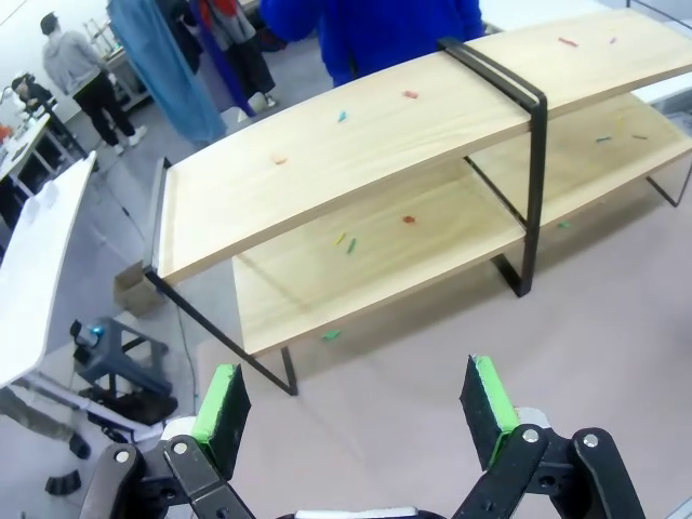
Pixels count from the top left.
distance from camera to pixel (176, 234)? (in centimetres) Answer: 38.7 cm from the camera.
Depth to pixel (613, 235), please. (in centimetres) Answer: Depth: 59.7 cm.
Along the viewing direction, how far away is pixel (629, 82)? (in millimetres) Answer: I'd say 325 mm.
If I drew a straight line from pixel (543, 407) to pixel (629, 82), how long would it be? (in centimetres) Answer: Close to 44.1 cm.
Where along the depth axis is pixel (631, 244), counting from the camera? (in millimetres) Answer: Pixel (631, 244) sits about 573 mm away.
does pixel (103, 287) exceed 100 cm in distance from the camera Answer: Yes.
